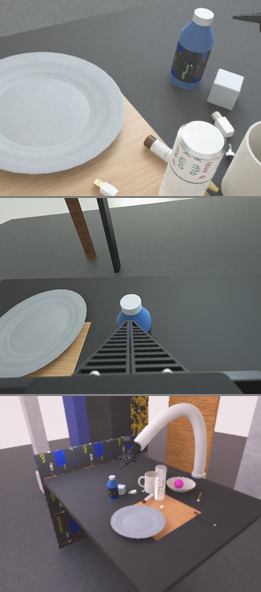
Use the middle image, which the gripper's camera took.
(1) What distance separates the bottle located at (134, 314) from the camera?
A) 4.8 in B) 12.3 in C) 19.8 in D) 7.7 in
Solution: D)
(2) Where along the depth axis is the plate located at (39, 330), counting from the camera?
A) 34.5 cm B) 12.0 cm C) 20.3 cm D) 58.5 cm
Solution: A)
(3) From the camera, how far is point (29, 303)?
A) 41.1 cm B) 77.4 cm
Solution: A)
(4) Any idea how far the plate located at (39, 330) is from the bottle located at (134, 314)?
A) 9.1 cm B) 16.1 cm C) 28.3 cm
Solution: C)
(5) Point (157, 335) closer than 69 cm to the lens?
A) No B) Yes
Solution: B)
